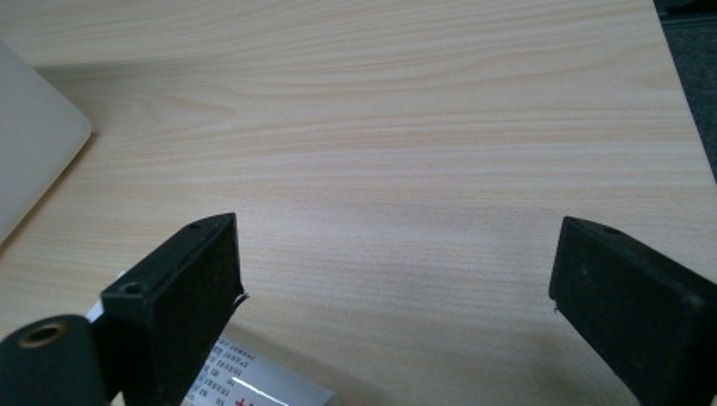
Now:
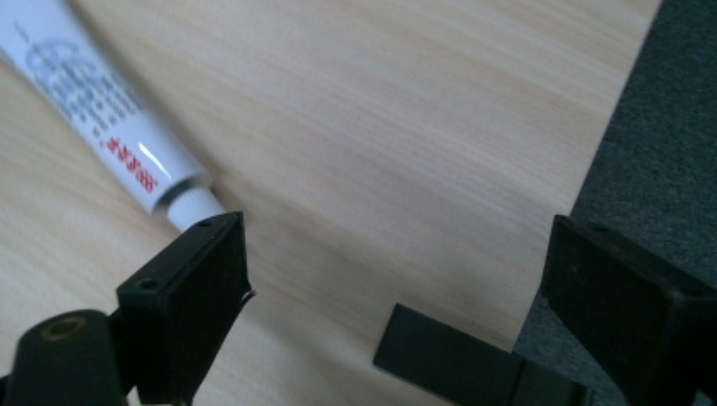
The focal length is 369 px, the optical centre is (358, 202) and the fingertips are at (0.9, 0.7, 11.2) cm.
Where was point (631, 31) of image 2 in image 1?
[669, 104]
